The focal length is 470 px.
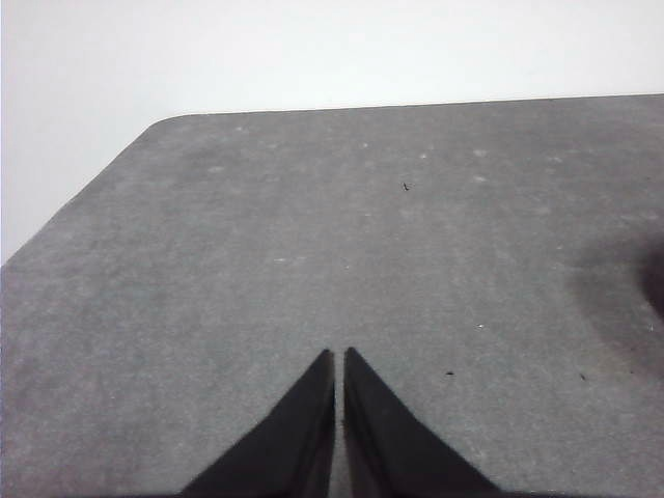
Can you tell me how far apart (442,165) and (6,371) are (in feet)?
1.39

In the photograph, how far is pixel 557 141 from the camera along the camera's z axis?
56.0 centimetres

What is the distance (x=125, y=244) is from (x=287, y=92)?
0.38 m

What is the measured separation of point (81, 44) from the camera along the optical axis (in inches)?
25.42

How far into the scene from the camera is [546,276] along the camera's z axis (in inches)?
13.41

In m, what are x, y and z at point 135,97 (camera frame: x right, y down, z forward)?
(-0.296, -0.222, 0.687)

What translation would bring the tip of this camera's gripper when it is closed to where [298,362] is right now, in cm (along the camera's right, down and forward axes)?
(-2.6, 3.8, 15.8)

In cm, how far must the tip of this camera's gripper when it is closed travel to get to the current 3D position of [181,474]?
14.9

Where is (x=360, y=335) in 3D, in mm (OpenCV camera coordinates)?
(13, 55, 298)

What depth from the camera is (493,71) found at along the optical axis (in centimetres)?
68.0

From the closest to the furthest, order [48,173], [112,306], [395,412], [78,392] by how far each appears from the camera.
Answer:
1. [395,412]
2. [78,392]
3. [112,306]
4. [48,173]

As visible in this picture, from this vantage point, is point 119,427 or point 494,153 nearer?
point 119,427

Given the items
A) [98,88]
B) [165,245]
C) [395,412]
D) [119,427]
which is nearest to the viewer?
[395,412]

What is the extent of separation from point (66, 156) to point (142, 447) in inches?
25.05

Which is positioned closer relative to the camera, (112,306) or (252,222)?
(112,306)

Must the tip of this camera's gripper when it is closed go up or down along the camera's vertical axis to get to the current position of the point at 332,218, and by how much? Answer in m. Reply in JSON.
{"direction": "up", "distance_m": 0.058}

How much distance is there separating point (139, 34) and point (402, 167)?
41.4 cm

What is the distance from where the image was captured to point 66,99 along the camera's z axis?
2.244ft

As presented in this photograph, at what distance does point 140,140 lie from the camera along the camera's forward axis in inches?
24.78

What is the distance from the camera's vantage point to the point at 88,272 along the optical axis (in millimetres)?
372

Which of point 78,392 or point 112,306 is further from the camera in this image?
point 112,306

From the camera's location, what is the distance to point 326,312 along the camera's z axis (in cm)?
31.9

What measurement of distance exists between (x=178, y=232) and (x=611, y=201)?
39.0 cm

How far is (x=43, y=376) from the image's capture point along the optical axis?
28.2 centimetres

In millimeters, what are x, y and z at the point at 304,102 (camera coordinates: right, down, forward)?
(-52, -218, 698)

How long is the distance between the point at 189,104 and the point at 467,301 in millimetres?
544

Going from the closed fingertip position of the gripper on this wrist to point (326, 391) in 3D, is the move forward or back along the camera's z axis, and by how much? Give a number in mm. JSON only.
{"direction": "back", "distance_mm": 25}
